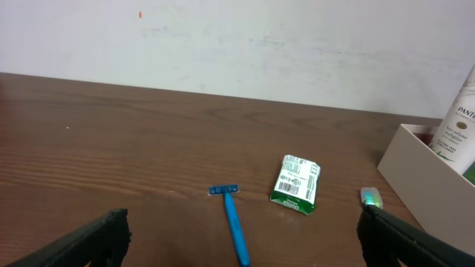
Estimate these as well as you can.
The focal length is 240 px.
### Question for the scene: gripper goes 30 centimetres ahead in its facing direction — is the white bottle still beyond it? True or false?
False

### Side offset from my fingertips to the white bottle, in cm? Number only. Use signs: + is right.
27.2

